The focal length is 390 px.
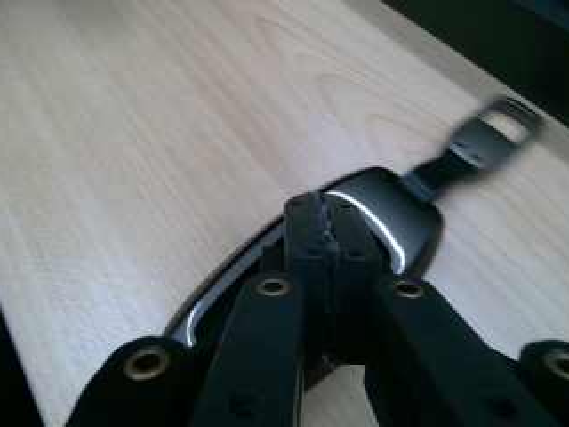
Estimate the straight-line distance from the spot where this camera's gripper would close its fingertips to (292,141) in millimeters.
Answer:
46

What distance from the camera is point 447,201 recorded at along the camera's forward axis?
130 millimetres

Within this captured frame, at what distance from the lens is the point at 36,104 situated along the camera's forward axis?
0.509 ft

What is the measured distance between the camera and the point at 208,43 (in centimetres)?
17.1

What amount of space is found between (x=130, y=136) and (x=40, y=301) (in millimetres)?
65

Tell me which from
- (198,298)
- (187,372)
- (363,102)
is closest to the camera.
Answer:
(187,372)

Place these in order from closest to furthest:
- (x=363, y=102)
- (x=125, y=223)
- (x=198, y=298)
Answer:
(x=198, y=298) < (x=125, y=223) < (x=363, y=102)

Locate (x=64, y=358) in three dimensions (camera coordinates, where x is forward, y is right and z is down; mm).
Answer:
(107, -61, 40)

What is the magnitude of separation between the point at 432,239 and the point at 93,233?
10.5cm

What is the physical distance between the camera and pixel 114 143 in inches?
5.67

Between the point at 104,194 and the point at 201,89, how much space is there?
5.8 cm

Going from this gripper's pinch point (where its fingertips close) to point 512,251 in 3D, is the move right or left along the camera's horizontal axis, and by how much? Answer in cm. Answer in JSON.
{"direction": "right", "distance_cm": 6.3}

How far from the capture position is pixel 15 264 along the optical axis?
12.1cm

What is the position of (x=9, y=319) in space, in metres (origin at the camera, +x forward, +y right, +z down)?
(0.112, -0.080, 0.031)

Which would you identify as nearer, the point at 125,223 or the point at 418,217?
the point at 418,217

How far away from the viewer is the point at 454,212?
0.419ft

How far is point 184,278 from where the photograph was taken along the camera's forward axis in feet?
0.39

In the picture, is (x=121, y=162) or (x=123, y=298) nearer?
(x=123, y=298)

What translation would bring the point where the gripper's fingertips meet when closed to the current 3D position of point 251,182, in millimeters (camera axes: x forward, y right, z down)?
(22, -21, -17)

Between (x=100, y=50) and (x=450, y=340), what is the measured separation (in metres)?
0.18

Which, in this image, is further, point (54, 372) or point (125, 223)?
point (125, 223)

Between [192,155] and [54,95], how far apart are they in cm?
6.9

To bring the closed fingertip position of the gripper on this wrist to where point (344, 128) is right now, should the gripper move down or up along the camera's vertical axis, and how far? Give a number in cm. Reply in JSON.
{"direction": "up", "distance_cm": 3.8}

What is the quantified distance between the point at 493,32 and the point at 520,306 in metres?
0.10

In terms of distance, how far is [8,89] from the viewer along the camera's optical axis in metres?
0.16

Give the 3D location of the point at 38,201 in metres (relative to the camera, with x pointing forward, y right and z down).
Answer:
(0.132, -0.085, -0.004)

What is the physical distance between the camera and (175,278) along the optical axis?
118 millimetres
